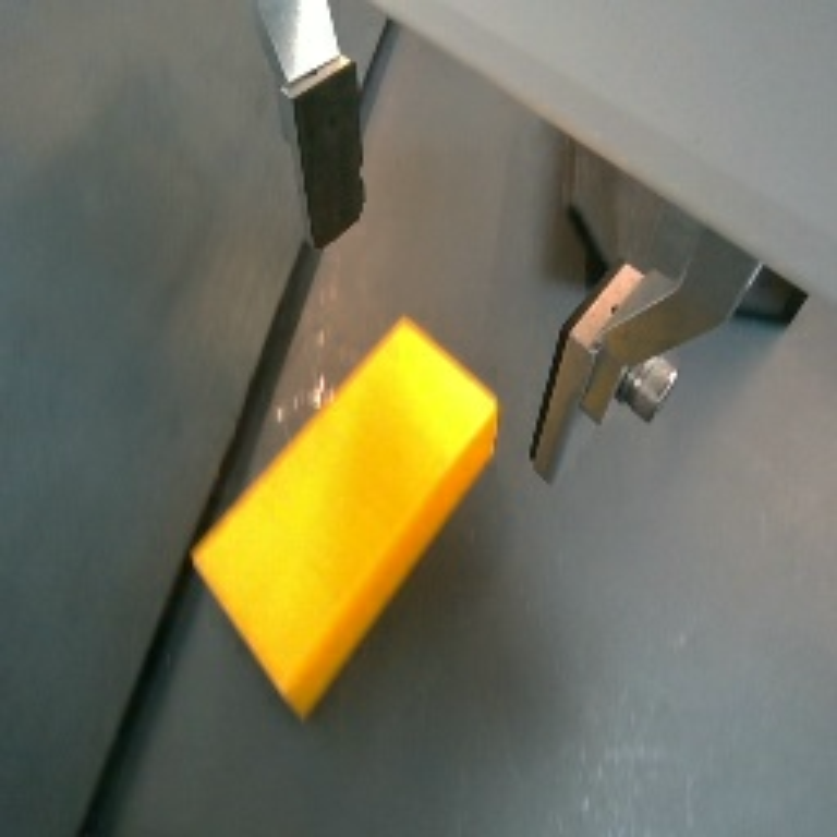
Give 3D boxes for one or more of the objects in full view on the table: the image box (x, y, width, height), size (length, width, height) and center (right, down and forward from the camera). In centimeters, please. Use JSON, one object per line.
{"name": "yellow rectangular block", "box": [193, 320, 304, 396], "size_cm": [9.8, 4.8, 2.9], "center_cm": [-2.1, 2.3, 18.1]}

